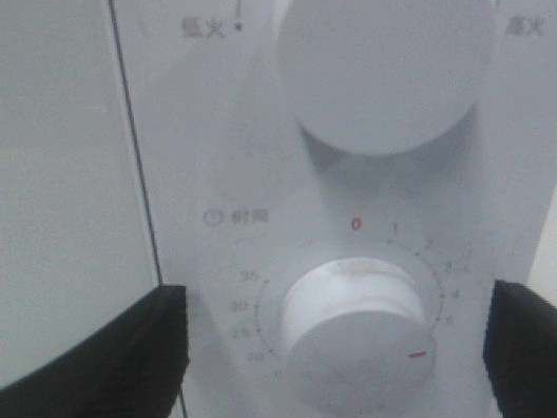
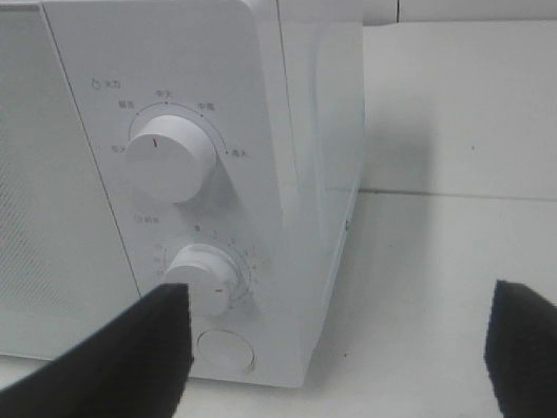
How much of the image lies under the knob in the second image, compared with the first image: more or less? More.
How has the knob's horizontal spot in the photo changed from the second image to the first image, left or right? Right.
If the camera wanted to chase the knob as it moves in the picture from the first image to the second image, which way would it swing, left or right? Left.
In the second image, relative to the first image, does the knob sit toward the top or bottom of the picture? Top.
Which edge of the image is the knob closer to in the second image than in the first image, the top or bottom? Top.
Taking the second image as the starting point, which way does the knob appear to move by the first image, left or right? Right.
